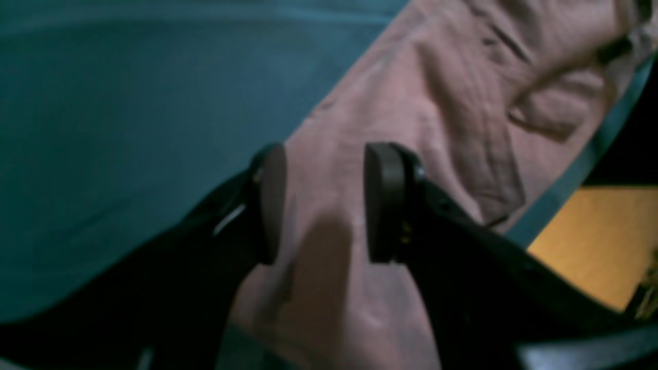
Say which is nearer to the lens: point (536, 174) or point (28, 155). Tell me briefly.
The nearer one is point (28, 155).
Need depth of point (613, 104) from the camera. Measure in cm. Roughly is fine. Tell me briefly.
The camera is 22cm from point (613, 104).
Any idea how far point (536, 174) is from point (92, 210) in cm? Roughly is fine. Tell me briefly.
Best guess: 29cm.
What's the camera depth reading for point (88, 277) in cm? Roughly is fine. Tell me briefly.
15cm or so.
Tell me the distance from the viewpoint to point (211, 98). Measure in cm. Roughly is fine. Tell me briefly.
About 16cm.
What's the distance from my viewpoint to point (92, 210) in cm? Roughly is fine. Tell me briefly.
About 15cm from the camera.
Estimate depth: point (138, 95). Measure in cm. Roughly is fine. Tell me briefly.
I'd say 15cm.
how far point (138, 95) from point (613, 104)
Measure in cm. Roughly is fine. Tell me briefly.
My estimate is 34cm.
